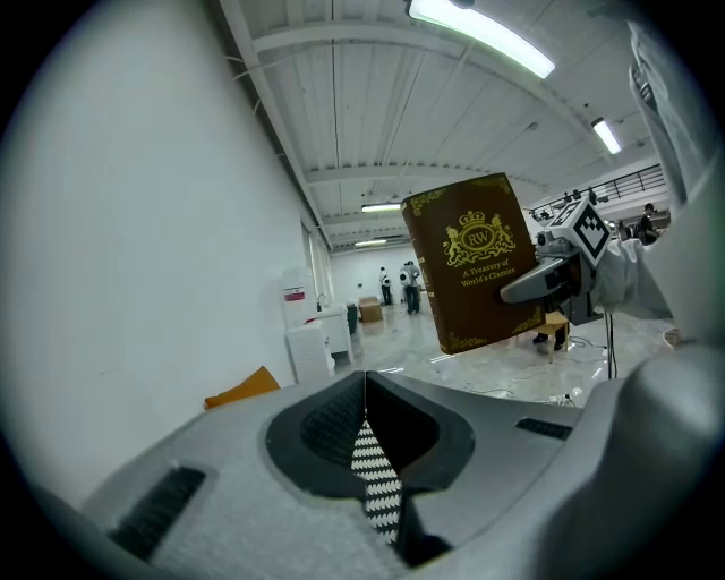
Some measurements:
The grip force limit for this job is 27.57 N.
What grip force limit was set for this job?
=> 27.57 N
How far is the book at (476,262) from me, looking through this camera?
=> Estimated at 0.18 m.
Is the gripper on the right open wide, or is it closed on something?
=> It is closed on the edge of a brown book.
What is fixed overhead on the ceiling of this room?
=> Long white lights
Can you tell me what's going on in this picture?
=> A robotic gripper on the right holds up a brown book with gold decoration in a large white room, with a few people or figures standing in the background.
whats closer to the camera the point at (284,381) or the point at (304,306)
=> The point at (284,381), by the look of it.
